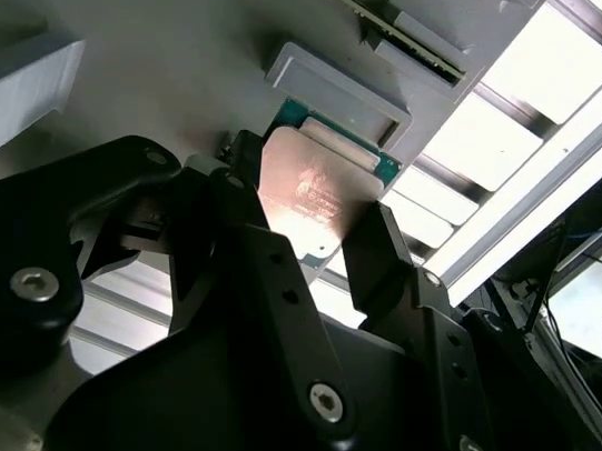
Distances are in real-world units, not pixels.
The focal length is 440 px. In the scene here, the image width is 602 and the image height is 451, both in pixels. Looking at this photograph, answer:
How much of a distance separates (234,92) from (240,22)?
0.027 m

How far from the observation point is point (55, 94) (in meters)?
0.168

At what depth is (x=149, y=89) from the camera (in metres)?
0.176

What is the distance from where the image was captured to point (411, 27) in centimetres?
14.1

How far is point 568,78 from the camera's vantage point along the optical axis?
183 mm

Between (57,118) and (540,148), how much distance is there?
212mm

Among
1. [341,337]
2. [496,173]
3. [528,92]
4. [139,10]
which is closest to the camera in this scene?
[341,337]

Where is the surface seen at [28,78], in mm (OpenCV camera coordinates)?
(-89, -48, 138)

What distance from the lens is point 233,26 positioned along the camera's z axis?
6.40 inches

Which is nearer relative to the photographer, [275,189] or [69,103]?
[275,189]

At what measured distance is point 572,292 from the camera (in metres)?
1.212

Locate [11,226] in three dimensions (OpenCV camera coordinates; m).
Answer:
(-0.047, 0.000, 0.069)

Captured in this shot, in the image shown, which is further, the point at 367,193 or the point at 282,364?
the point at 367,193

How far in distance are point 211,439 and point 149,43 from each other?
6.02 inches

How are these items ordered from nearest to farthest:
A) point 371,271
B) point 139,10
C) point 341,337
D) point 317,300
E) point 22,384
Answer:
point 22,384 < point 341,337 < point 371,271 < point 139,10 < point 317,300

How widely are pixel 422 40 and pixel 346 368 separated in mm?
112

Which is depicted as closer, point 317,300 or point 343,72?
point 343,72

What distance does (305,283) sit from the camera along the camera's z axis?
8.4 centimetres

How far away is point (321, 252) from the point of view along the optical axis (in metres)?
0.160

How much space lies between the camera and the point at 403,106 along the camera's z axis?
0.180m

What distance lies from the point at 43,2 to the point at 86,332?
190 mm

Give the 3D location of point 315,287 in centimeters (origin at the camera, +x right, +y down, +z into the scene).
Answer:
(0.8, 3.4, 24.5)

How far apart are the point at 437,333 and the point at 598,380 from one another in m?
1.839
